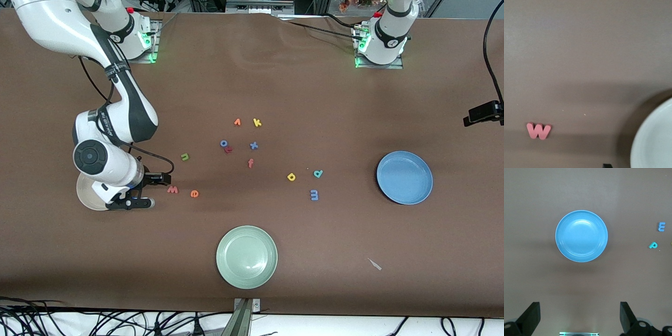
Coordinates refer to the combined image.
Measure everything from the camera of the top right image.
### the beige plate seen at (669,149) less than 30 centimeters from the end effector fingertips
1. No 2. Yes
2

